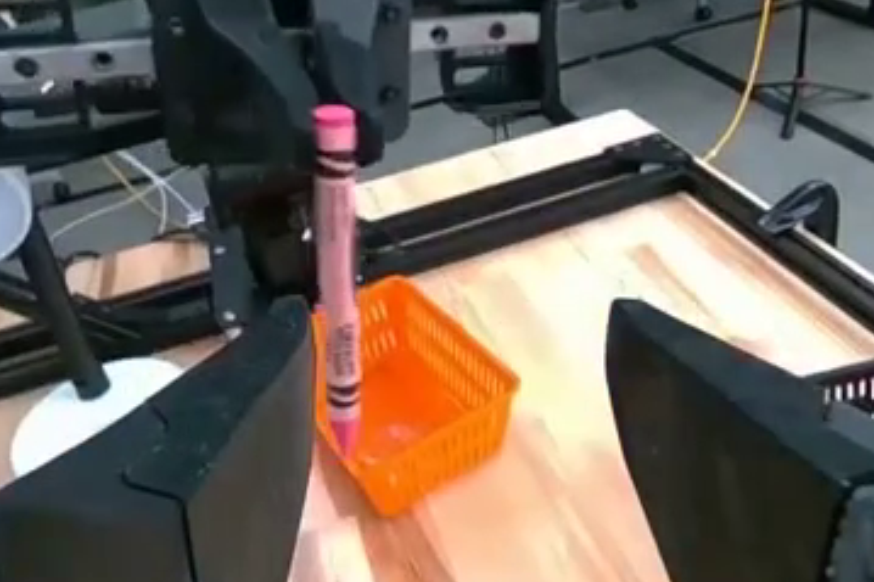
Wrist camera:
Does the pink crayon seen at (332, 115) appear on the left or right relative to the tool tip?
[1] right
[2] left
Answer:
[2] left
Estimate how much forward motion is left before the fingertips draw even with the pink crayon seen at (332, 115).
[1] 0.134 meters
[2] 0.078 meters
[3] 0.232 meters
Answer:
[2] 0.078 meters
